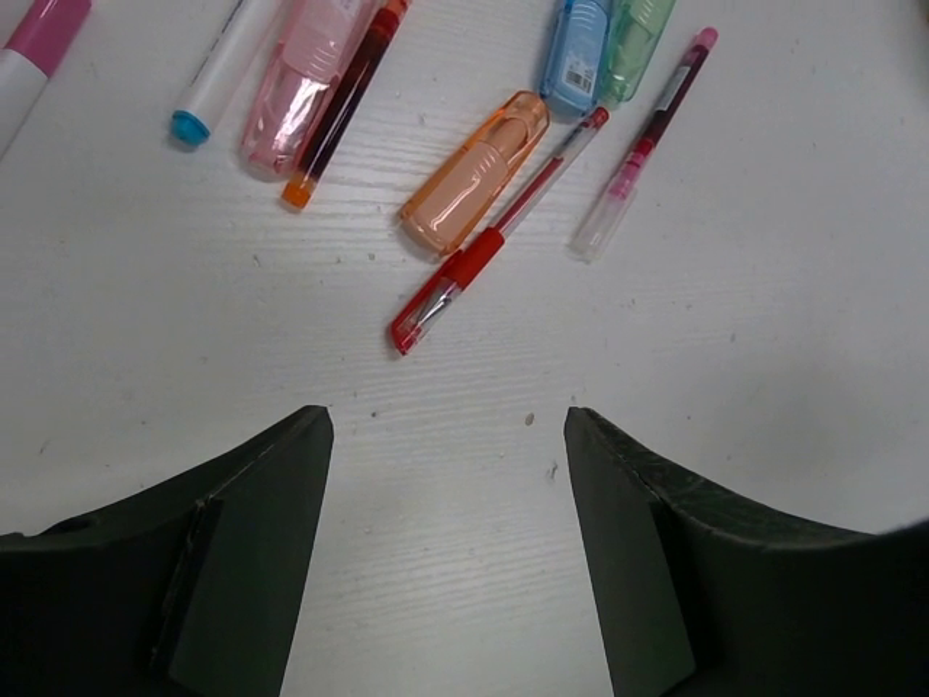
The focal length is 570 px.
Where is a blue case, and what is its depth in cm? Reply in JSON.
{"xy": [575, 57], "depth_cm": 24.7}
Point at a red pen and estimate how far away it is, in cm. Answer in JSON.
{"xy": [462, 267], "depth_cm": 23.2}
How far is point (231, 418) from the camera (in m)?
0.206
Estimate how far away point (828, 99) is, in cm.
33.1
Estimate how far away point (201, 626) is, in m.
0.079
